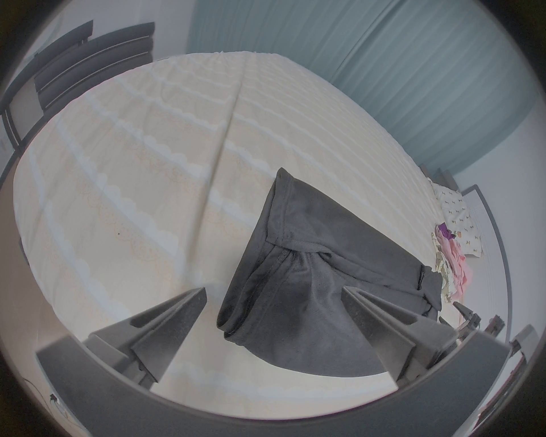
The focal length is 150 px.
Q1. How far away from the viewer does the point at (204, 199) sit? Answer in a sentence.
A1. Its depth is about 14.4 cm.

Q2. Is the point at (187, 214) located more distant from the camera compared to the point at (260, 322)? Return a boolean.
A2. True

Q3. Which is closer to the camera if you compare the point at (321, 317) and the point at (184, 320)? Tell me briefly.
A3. The point at (184, 320), by the look of it.

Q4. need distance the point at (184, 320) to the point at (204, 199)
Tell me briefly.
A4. About 11.2 cm.

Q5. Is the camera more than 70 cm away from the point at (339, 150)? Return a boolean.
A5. False

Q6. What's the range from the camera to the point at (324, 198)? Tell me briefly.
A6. Estimated at 18.7 cm.

